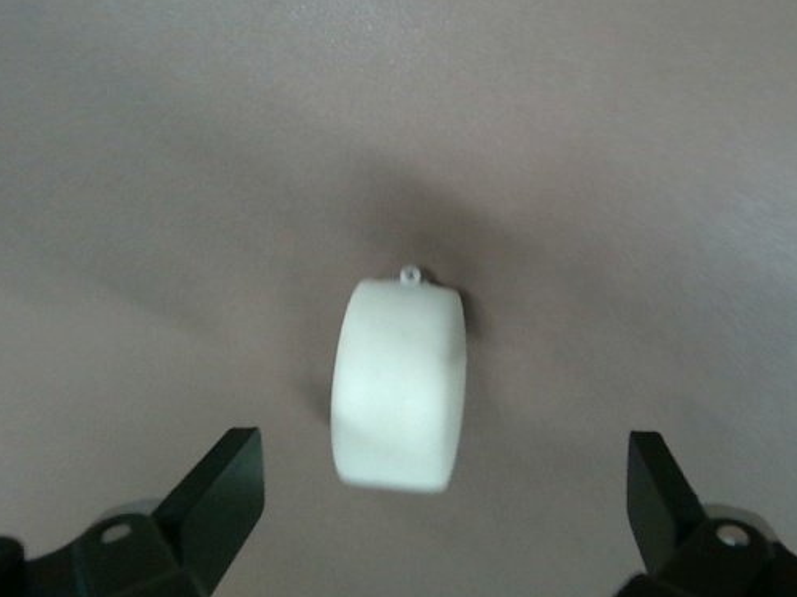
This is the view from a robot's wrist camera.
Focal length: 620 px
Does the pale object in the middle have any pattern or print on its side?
No, its side looks plain, with no visible pattern or print.
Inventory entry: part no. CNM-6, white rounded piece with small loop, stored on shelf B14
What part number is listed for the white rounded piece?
CNM-6
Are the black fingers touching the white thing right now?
no, they aren't
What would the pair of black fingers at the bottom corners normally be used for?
gripping and picking things up
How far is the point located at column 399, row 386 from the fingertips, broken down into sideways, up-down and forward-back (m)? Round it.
Left 0.01 m, up 0.02 m, forward 0.01 m.
